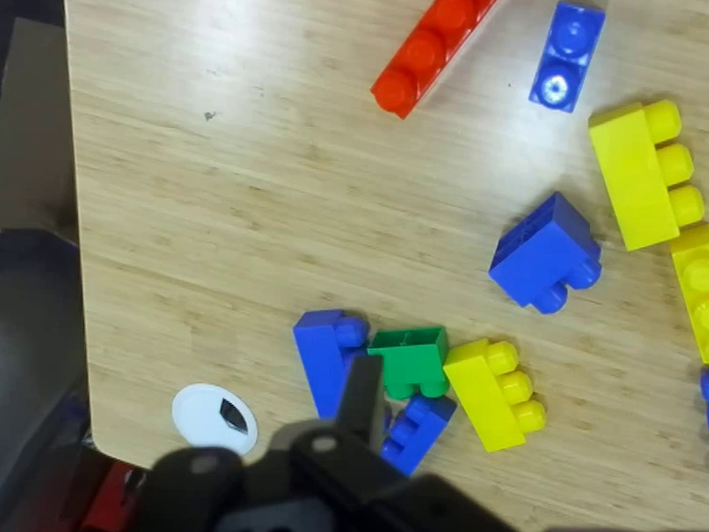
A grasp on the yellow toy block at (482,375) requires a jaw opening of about 64 mm.
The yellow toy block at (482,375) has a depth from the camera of 575 mm.
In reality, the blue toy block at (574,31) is 30 mm wide.
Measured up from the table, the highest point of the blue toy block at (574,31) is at 60 mm.
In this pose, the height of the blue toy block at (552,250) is 66 mm.
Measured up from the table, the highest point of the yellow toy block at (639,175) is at 34 mm.
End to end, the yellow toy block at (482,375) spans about 102 mm.
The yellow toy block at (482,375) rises 30 mm from the table.
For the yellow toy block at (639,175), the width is 59 mm.
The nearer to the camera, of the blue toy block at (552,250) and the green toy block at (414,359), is the blue toy block.
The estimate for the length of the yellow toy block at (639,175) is 99 mm.
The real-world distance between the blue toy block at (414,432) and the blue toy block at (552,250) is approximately 246 mm.
